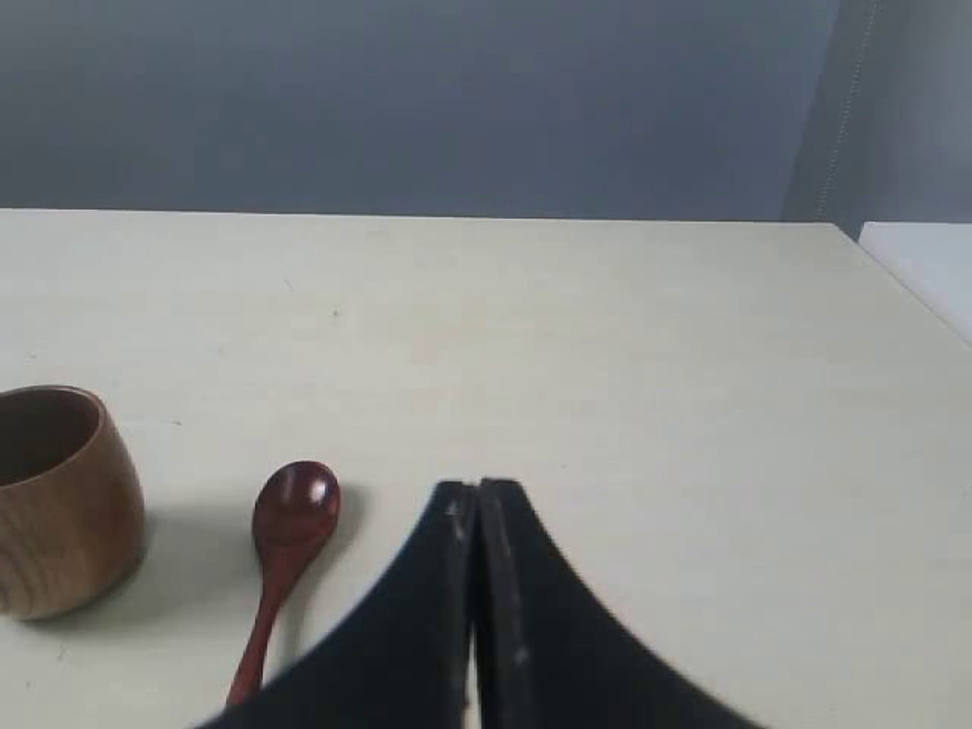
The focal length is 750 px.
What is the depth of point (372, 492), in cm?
38.4
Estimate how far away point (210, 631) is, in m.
0.313
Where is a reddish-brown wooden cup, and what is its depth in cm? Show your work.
Location: (59, 503)
Edge pixels: (72, 388), (72, 611)
Size in pixels = 611 − 388 = 223 px
Actual size ≈ 9.1 cm
Depth = focal length × actual size / size in pixels = 750 × 9.1 / 223 = 30.6 cm
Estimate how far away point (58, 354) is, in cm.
48.1
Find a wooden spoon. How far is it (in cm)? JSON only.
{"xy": [286, 544], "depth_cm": 34.1}
